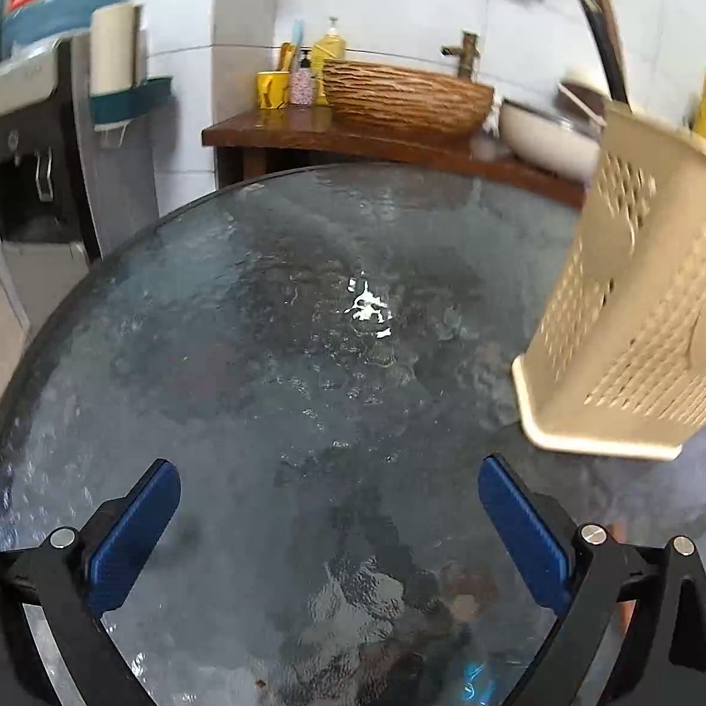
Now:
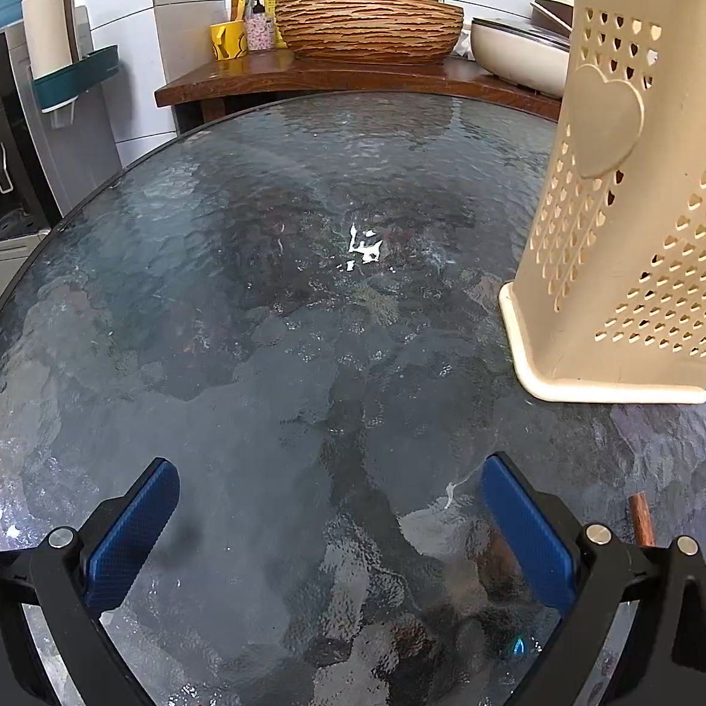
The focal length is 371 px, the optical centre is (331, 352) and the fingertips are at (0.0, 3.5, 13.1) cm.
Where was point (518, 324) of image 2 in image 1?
[526, 386]
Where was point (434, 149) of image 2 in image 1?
[454, 223]
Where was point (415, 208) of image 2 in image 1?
[432, 275]
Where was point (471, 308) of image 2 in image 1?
[481, 371]
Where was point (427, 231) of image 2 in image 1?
[441, 298]
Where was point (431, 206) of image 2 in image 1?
[448, 275]
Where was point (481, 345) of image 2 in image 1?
[491, 401]
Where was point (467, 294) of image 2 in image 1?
[477, 358]
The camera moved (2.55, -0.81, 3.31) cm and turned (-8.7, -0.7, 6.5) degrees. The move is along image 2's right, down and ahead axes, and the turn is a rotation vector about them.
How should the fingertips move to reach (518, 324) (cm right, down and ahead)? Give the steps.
In image 1: (526, 386)
Lens distortion: too large to triangulate
Depth: about 14.1 cm
Right of the camera: about 7.8 cm
Down from the camera: about -1.1 cm
From the fingertips = (right, down, depth) - fingertips = (7.8, -1.1, 14.1) - (0.0, 3.5, 13.1) = (7.8, -4.6, 1.0) cm
Would the fingertips close on that exact spot? no
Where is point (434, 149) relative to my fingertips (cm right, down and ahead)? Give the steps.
In image 1: (454, 223)
Lens distortion: too large to triangulate
Depth: about 26.7 cm
Right of the camera: about 8.6 cm
Down from the camera: about -16.9 cm
From the fingertips = (right, down, depth) - fingertips = (8.6, -16.9, 26.7) - (0.0, 3.5, 13.1) = (8.6, -20.4, 13.6) cm
Would the fingertips close on that exact spot? no
